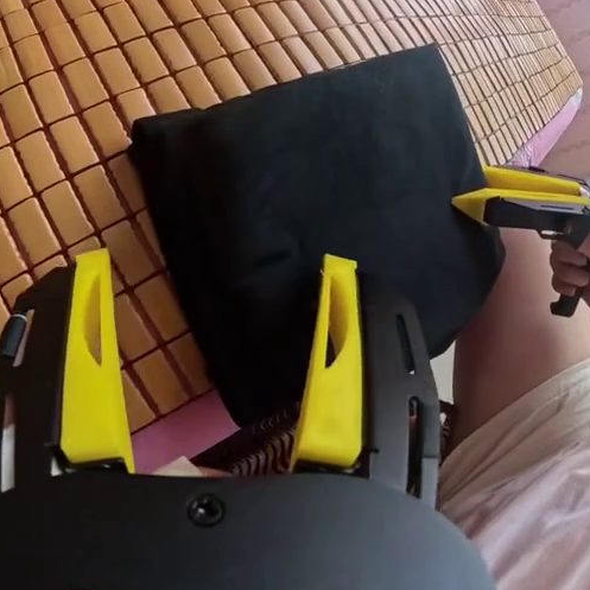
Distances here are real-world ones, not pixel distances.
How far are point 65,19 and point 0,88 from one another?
7.6 centimetres

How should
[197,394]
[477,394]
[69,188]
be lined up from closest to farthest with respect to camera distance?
[69,188] < [197,394] < [477,394]

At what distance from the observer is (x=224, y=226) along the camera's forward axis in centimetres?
16.7

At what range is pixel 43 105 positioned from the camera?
0.148m

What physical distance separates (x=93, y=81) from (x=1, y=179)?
91 millimetres

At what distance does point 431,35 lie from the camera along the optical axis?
31.0 centimetres

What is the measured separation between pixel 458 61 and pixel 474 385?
1.255ft

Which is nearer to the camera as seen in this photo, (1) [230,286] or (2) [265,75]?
(1) [230,286]

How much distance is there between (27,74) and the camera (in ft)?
0.458

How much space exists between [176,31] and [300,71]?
0.104 metres

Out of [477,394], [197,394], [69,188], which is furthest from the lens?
[477,394]

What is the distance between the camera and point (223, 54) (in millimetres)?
203

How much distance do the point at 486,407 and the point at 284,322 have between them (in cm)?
28.5

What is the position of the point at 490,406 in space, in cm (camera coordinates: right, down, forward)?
(21.4, 12.2, 32.7)

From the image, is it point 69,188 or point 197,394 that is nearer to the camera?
point 69,188

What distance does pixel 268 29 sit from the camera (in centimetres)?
21.8

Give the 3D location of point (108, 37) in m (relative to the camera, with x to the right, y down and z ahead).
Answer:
(-0.124, -0.182, 0.164)

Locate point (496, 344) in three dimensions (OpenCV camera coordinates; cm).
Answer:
(23.3, 6.2, 35.5)

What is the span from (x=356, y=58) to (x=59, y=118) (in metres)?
0.253

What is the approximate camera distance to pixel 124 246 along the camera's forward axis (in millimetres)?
182

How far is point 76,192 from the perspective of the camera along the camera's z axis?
0.544ft

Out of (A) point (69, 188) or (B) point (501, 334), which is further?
(B) point (501, 334)

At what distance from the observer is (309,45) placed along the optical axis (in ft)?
0.771
